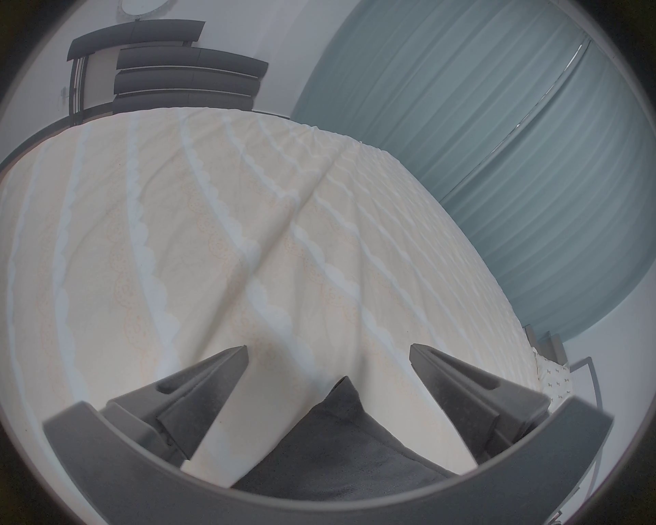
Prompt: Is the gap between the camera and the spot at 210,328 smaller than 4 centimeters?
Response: no

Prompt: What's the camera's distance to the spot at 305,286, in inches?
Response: The spot at 305,286 sits about 5.8 inches away.

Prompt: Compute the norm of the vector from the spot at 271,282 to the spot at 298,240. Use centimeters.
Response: About 5.6 centimeters.

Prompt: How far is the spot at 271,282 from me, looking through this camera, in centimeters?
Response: It's roughly 13.3 centimeters from the lens.

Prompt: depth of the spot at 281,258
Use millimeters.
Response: That's 150 millimeters.

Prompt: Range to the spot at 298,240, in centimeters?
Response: I'd estimate 17.2 centimeters.

